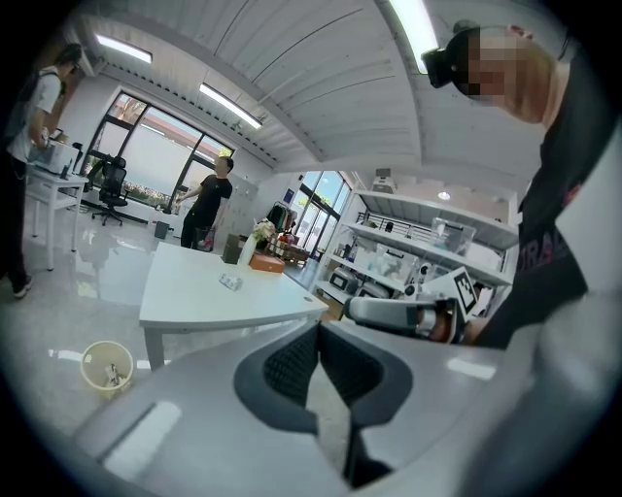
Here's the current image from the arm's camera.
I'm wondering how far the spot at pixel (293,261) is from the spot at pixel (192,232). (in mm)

2809 mm

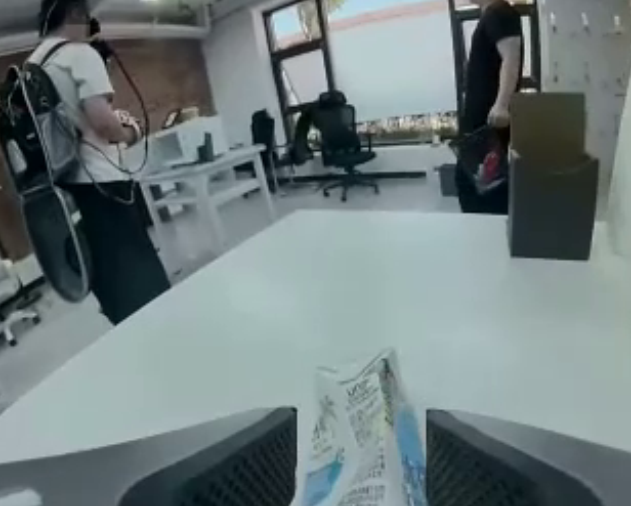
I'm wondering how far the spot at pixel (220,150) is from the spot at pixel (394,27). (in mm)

2829 mm

